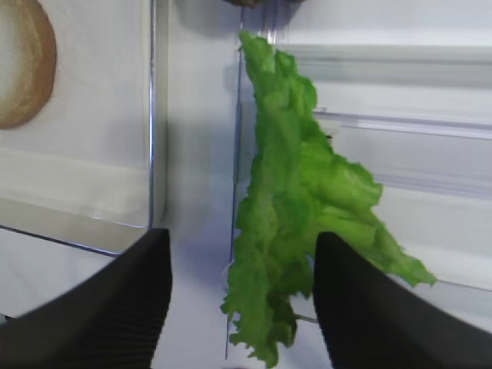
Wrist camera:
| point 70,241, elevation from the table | 18 millimetres |
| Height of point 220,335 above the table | 0 millimetres |
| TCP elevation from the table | 88 millimetres |
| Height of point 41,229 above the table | 16 millimetres |
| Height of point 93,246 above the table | 17 millimetres |
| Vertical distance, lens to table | 195 millimetres |
